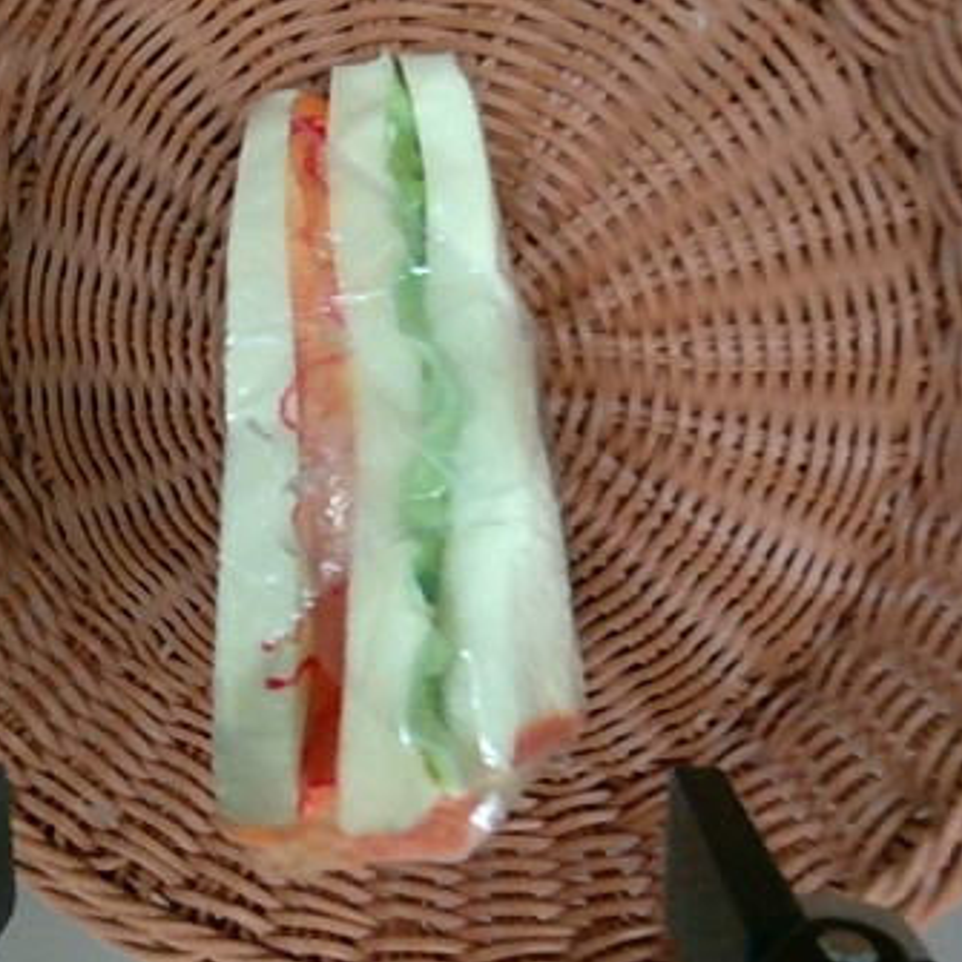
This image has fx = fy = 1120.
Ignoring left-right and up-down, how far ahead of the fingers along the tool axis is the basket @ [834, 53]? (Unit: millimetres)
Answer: 83
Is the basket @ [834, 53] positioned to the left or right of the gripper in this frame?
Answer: right
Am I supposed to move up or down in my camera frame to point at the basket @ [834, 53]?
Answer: up
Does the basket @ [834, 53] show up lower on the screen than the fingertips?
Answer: no
